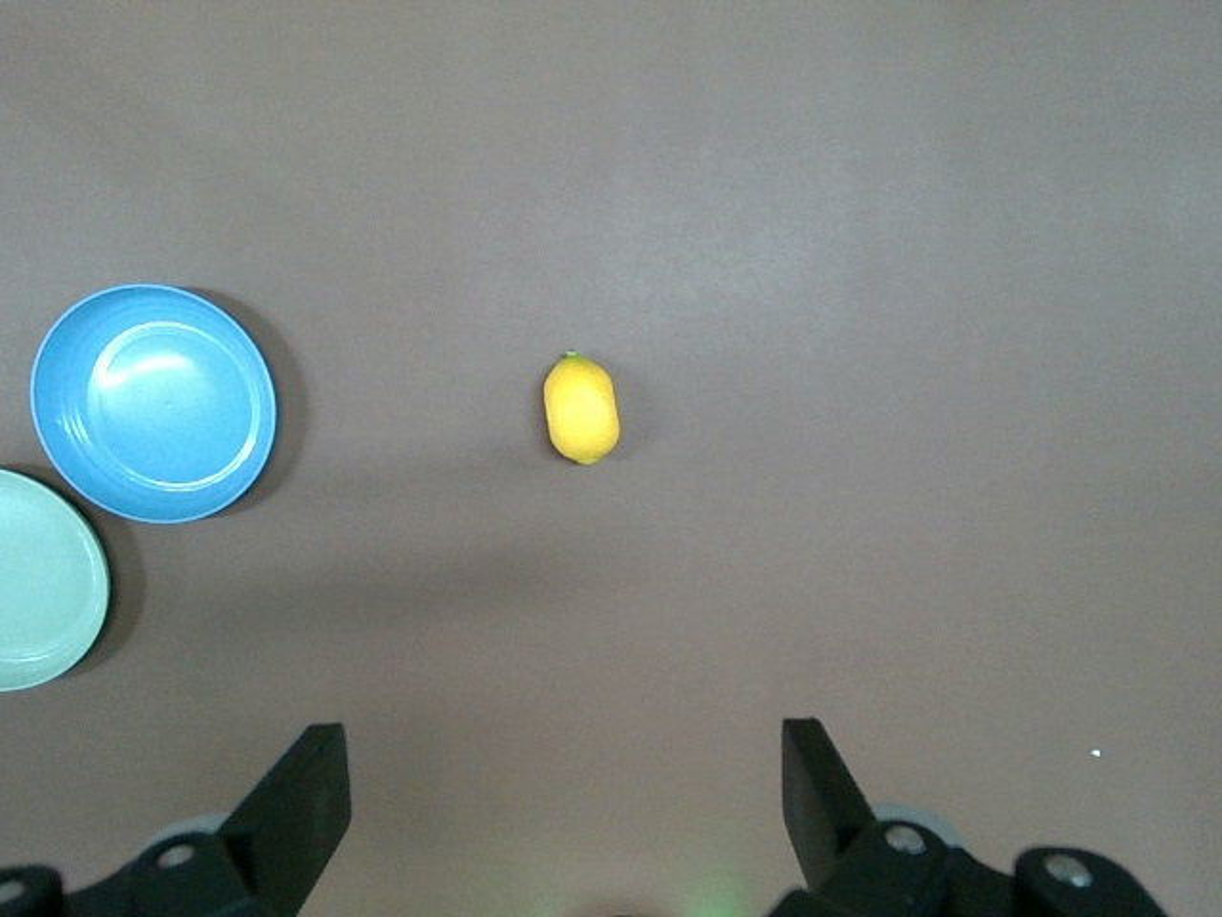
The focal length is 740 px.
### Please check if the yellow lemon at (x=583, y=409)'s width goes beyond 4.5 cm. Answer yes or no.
yes

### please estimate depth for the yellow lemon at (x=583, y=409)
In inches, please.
22.7 in

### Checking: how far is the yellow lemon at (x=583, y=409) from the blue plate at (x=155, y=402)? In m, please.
0.367 m

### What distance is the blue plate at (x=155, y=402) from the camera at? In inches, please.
24.4 in

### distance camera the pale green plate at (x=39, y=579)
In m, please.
0.642 m

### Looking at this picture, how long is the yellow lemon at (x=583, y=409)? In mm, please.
93 mm

